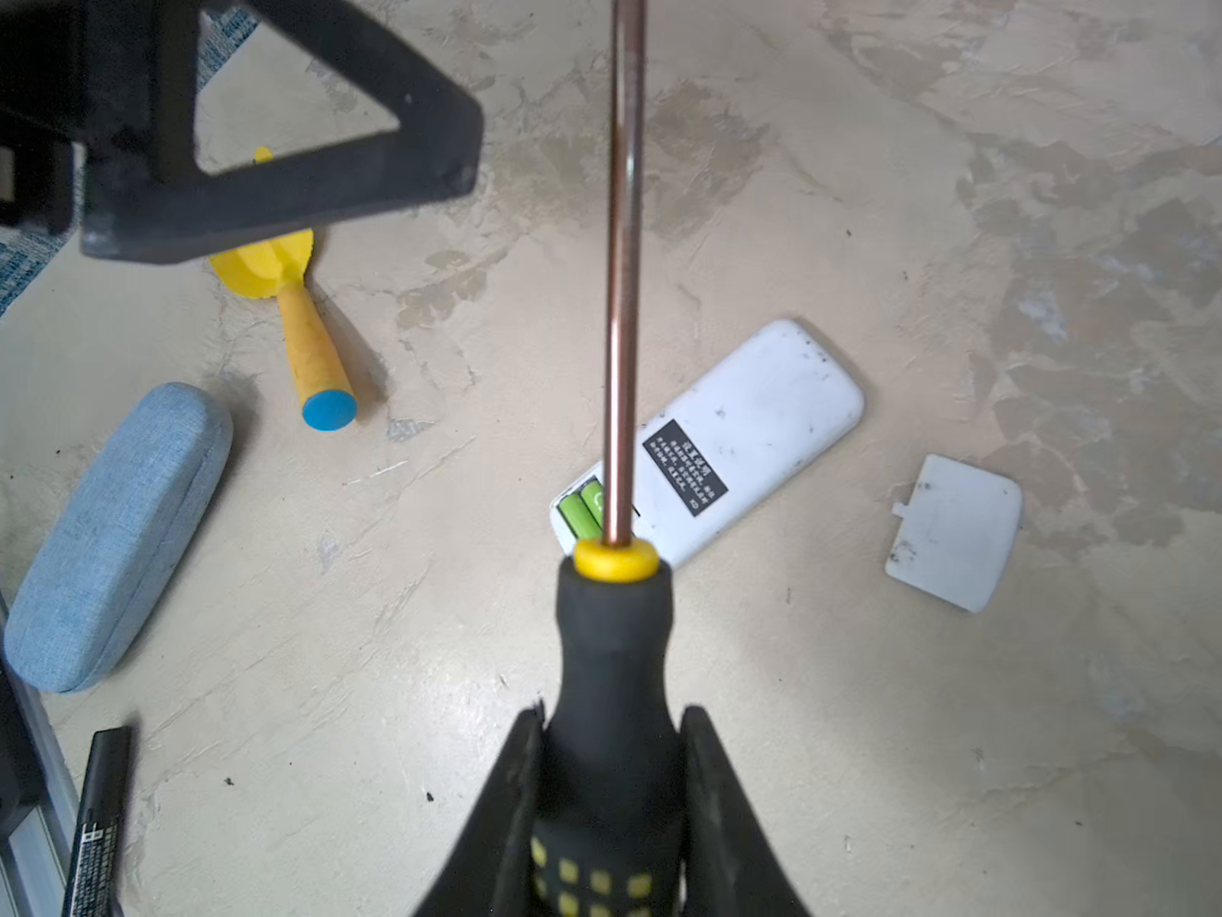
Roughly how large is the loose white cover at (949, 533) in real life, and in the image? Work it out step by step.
Physical span ≈ 4.9 cm
Edge pixels: (930, 593), (973, 466)
Span in pixels = √((973 − 930)² + (593 − 466)²) = 134 px
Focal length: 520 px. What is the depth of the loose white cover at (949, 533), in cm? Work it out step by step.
Distance from the camera = focal length × physical span ÷ span in pixels = 520 × 4.9 ÷ 134 = 19.0 cm
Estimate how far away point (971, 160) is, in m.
0.234
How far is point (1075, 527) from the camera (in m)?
0.188
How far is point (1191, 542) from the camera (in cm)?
17.8
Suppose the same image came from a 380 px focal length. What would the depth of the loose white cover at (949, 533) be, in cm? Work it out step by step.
Distance from the camera = focal length × physical span ÷ span in pixels = 380 × 4.9 ÷ 134 = 13.9 cm
